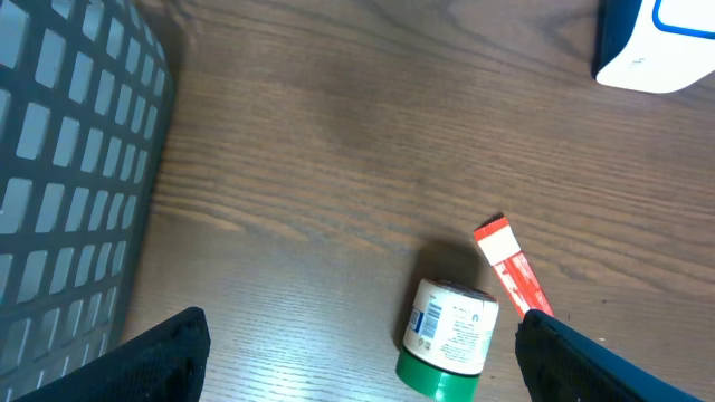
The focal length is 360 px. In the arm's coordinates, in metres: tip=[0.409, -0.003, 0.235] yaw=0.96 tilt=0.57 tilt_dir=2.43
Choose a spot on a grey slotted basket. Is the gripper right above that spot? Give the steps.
Grey slotted basket: at (87, 85)
Spot straight below the gripper: (340, 265)
Offset right in the picture ≈ -0.148 m
Offset up in the picture ≈ 0.108 m
Picture right, in the arm's axes = (cos(yaw), sin(yaw)) = (cos(0.96), sin(0.96)) = (0.574, 0.819)
Picture up, in the arm's axes = (-sin(yaw), cos(yaw)) = (-0.819, 0.574)
Move = offset right × picture right + offset up × picture up = -0.148 × (0.574, 0.819) + 0.108 × (-0.819, 0.574) = (-0.173, -0.059) m
Goal = tip + move = (0.409, -0.003) + (-0.173, -0.059) = (0.236, -0.062) m
Distance to move = √((-0.173)² + (-0.059)²) = 0.183 m
Lined up (within 0.02 m)? 0.183 ≥ 0.02, so no
